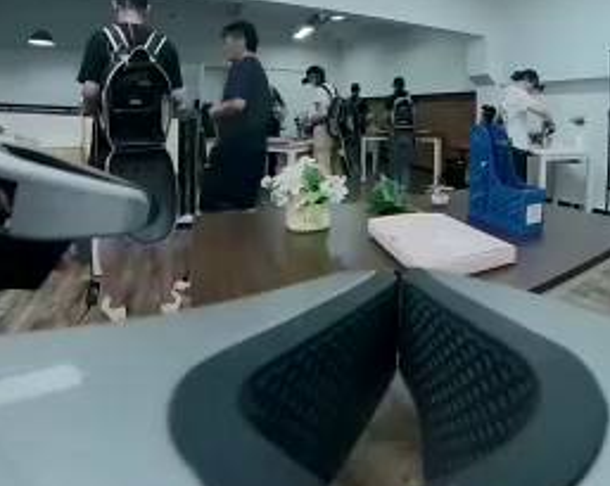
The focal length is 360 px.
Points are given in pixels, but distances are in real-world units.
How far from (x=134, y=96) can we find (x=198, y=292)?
1125mm

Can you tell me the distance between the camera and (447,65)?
14.112 ft

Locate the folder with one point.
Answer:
(445,240)

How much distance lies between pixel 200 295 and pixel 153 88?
1.143m

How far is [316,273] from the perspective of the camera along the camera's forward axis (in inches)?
31.08

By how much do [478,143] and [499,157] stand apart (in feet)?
0.267

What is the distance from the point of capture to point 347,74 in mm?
5199

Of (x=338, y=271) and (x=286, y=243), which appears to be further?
(x=286, y=243)

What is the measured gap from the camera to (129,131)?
59.63 inches

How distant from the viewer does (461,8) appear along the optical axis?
326.0 cm

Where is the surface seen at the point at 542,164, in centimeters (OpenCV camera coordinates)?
(200.6, -54.4, 260.5)

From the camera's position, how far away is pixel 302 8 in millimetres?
3018

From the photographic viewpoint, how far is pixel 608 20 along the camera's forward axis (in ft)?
6.611

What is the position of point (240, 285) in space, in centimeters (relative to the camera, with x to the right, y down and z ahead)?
(-12.3, 8.4, 74.7)

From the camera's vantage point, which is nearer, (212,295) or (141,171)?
(212,295)

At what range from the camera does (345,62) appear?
5.103 metres

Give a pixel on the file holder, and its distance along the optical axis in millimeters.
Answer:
(506, 190), 914 millimeters

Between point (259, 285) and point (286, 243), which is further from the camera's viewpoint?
point (286, 243)

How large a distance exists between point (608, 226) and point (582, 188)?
2.749 metres
